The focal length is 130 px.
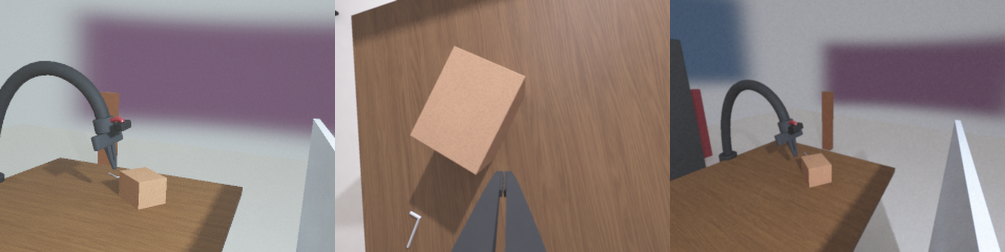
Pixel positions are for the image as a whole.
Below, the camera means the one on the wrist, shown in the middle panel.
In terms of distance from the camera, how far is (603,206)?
0.685 ft

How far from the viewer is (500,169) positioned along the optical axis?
23.6 cm

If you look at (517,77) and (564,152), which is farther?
(564,152)

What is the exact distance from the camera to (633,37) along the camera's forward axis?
21.7 centimetres

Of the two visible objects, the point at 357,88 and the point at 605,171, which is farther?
the point at 357,88

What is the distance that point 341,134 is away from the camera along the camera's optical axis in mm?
1366

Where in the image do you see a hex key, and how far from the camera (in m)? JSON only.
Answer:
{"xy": [415, 227], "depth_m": 0.249}

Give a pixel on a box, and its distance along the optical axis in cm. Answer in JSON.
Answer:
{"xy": [470, 110], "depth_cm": 16.0}

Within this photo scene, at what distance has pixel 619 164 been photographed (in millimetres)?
209

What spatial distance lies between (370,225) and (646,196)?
0.499 meters

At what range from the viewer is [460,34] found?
0.869 feet

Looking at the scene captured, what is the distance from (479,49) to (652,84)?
0.299 m

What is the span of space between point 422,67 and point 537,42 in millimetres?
232

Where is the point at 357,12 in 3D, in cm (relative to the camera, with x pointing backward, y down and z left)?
(-143.7, -123.2, 158.0)

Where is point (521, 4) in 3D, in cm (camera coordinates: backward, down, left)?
(-25.0, -22.9, -3.5)

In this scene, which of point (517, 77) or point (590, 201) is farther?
point (590, 201)

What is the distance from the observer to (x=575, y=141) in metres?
0.221

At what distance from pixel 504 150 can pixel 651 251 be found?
0.262 m

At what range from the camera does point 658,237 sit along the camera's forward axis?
196 mm
